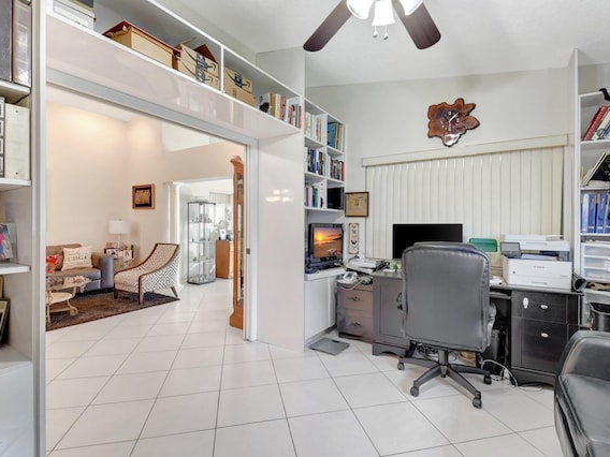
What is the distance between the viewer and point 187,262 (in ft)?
20.4

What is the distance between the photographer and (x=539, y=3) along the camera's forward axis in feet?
6.51

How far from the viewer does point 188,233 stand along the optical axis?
617 centimetres

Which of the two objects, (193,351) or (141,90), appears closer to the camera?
(141,90)

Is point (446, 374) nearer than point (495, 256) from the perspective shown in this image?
Yes

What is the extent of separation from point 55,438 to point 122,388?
53cm

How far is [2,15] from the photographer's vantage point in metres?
1.07

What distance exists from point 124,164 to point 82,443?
6143 mm

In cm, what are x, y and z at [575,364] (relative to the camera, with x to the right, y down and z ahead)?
(126, 63, 136)

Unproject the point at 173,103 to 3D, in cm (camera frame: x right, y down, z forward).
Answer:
(-96, -92, 221)

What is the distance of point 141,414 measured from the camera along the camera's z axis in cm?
192

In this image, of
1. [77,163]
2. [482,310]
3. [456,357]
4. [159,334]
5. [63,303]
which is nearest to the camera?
[482,310]

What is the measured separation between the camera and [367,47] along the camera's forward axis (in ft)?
9.06

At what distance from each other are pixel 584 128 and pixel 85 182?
299 inches

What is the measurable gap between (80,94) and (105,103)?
0.14 m

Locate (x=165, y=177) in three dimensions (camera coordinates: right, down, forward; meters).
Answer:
(-2.70, -0.99, 5.89)

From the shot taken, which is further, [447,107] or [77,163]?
[77,163]

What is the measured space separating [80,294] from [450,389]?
18.4 feet

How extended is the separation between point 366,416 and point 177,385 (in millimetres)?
1408

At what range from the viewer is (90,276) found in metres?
5.10

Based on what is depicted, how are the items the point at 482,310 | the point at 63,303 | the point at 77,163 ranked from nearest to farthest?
the point at 482,310 → the point at 63,303 → the point at 77,163

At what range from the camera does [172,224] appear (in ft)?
19.3

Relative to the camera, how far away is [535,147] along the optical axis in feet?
8.92
